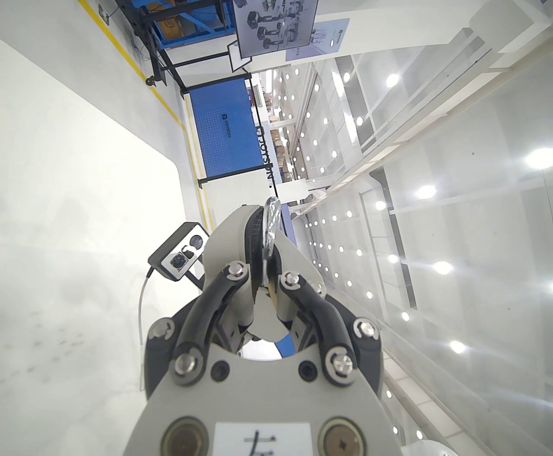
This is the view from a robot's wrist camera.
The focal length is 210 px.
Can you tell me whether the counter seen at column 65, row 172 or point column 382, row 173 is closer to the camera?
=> The counter seen at column 65, row 172.
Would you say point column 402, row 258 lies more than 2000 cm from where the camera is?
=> No.
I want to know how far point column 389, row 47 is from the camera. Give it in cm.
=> 305.5 cm.
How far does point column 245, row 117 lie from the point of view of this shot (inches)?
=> 121.7 in.
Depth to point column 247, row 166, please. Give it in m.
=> 3.133 m.
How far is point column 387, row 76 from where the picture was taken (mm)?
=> 6378 mm.
